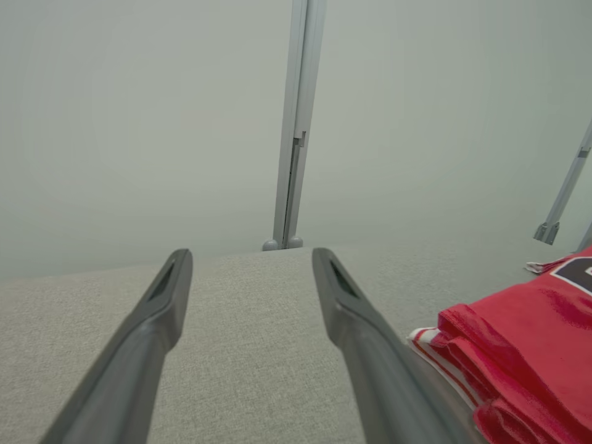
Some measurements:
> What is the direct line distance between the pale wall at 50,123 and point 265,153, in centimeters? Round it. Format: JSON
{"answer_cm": 41}
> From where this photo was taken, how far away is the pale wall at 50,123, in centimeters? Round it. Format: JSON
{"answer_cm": 49}
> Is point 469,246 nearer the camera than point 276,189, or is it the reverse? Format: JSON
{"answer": "point 469,246"}
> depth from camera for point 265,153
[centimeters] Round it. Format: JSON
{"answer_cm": 68}
